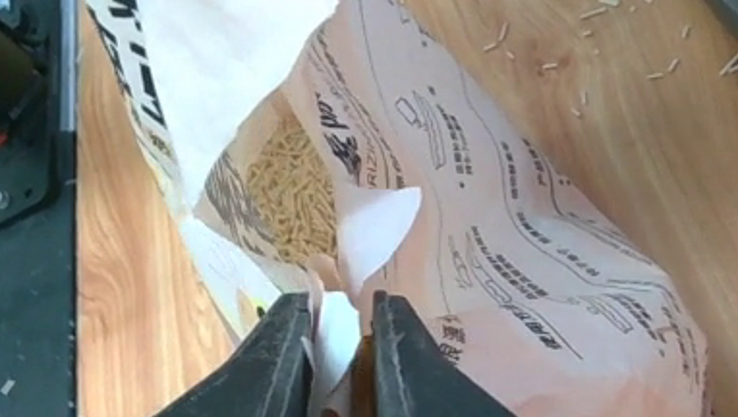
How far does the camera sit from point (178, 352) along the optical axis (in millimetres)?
395

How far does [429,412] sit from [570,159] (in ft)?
0.875

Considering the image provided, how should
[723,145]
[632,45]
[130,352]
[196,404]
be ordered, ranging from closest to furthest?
[196,404] → [723,145] → [632,45] → [130,352]

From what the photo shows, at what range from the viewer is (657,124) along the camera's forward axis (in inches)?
13.12

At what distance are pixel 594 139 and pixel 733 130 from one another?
5.2 cm

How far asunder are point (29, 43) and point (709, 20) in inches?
16.36

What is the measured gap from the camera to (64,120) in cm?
51.7

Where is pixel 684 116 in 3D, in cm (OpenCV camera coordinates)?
(12.4, -3.6, 33.0)

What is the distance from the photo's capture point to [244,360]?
0.109 metres

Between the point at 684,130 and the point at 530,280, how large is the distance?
0.146 metres

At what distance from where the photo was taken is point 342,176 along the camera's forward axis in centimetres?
16.0

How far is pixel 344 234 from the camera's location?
0.497 feet

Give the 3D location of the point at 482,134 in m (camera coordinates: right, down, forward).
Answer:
(0.035, -0.023, 0.258)

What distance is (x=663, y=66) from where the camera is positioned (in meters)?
0.344

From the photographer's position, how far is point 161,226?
0.439 m

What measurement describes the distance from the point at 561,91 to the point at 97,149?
0.280 m

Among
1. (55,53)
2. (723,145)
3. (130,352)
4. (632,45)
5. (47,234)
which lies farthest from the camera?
(55,53)

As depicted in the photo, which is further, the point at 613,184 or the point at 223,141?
the point at 613,184

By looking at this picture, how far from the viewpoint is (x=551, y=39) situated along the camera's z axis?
1.232ft

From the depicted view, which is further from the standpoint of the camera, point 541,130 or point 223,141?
point 541,130

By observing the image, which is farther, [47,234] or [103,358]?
[47,234]

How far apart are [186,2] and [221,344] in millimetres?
269

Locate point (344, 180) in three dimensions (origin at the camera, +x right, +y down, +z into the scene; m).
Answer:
(-0.005, -0.005, 0.158)
